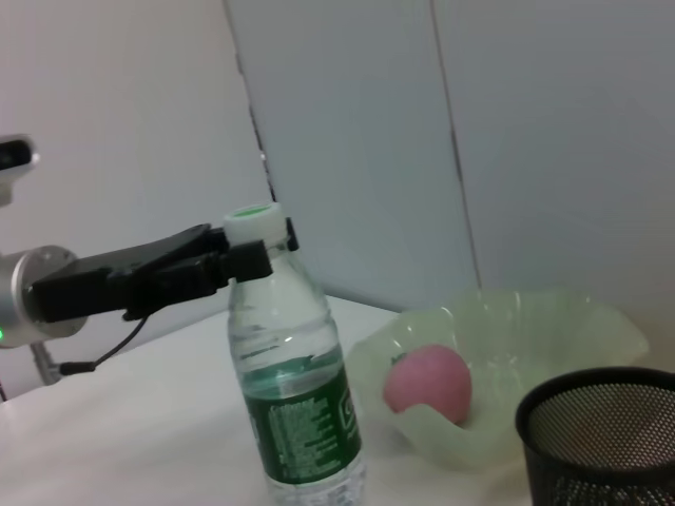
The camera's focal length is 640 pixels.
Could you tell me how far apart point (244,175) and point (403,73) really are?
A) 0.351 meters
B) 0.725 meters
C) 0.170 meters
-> A
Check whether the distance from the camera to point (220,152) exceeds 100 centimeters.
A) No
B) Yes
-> A
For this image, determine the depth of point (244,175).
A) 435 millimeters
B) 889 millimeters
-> B
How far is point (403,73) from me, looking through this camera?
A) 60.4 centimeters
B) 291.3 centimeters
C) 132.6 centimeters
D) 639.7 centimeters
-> A
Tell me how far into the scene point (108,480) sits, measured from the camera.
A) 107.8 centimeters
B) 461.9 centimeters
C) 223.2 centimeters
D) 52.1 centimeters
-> D
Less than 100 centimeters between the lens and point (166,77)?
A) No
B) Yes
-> B
